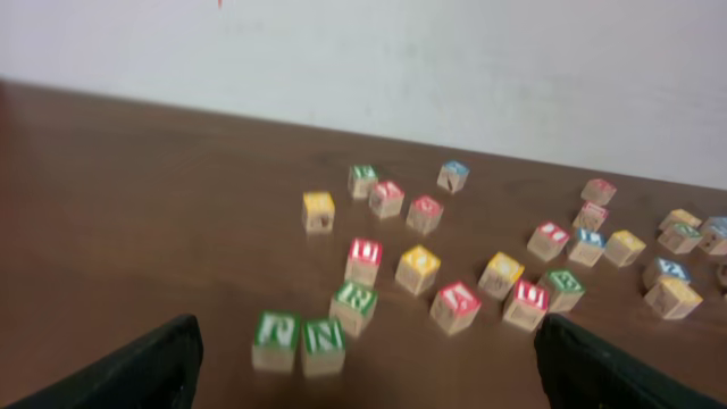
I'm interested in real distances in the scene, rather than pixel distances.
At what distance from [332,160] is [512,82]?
0.310 meters

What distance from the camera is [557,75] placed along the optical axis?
0.570 meters

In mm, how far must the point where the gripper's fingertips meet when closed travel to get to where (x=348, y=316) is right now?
219

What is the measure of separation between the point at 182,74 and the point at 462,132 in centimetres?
46.1

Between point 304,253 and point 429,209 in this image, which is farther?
point 429,209

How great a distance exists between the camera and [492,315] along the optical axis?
1.174 feet

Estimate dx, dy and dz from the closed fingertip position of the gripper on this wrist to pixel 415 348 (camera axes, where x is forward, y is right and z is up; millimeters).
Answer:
(220, 43, -89)

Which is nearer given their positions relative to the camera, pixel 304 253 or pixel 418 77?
pixel 304 253

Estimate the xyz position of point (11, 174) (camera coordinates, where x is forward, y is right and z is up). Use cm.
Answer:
(40.5, -39.2, 3.4)

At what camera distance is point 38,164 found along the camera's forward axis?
426mm

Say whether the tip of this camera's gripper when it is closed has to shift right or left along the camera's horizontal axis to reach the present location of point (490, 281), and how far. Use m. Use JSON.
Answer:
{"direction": "right", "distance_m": 0.126}

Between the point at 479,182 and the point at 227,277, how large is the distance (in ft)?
1.272

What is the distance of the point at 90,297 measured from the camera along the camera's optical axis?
301 mm

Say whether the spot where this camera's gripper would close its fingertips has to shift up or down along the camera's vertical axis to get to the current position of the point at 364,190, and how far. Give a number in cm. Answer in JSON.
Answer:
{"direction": "up", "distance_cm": 5.2}

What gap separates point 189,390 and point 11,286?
0.318m

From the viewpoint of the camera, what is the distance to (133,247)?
0.350 metres

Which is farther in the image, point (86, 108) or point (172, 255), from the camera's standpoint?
point (86, 108)

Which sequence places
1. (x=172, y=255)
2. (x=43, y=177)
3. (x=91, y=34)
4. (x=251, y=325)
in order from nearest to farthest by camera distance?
1. (x=251, y=325)
2. (x=172, y=255)
3. (x=43, y=177)
4. (x=91, y=34)

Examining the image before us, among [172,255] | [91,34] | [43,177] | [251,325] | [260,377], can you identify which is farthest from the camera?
[91,34]

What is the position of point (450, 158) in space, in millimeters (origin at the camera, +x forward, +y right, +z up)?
(609, 139, 77)

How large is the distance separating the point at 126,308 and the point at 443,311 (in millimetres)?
266

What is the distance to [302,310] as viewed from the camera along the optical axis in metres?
0.326

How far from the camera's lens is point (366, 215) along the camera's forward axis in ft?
1.478

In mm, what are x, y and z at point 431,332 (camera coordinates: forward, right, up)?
(330, 58, -114)

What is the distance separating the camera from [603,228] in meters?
0.518

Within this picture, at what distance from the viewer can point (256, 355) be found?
26.8cm

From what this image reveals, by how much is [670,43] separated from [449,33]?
0.332 m
